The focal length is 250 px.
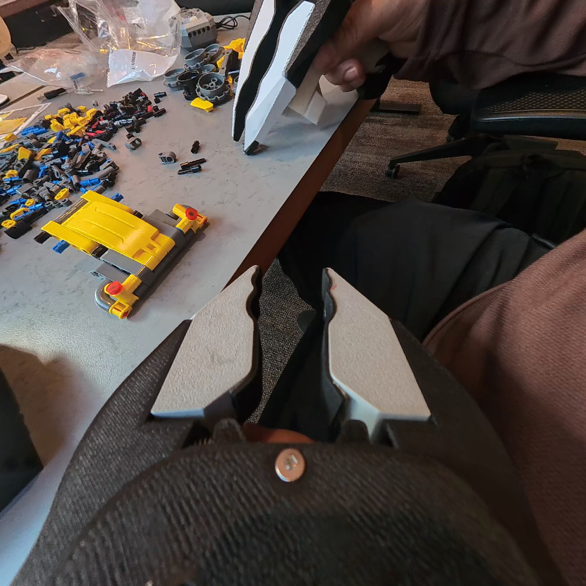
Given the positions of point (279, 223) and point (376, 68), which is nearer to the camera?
point (279, 223)

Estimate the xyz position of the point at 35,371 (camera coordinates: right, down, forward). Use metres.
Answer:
(-0.147, 0.045, 0.140)

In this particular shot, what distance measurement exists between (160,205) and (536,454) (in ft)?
0.863

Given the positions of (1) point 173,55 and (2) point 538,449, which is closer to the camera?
(2) point 538,449

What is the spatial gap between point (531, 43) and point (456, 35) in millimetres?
58

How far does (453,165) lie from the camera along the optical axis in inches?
46.13

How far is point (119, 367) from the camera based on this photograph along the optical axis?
13.4cm

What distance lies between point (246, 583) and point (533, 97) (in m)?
0.328

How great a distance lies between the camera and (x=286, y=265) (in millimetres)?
341

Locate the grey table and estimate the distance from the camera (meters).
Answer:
[222,190], 0.205 meters

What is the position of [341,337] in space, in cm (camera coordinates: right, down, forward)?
(1.7, 1.5, 8.6)

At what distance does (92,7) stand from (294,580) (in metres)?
0.681

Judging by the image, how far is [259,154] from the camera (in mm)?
224

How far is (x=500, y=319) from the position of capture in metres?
0.132

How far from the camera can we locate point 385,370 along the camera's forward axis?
7.4 cm

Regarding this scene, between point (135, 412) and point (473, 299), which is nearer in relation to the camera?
point (135, 412)

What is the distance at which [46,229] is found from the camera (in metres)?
0.157

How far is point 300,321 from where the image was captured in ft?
2.852
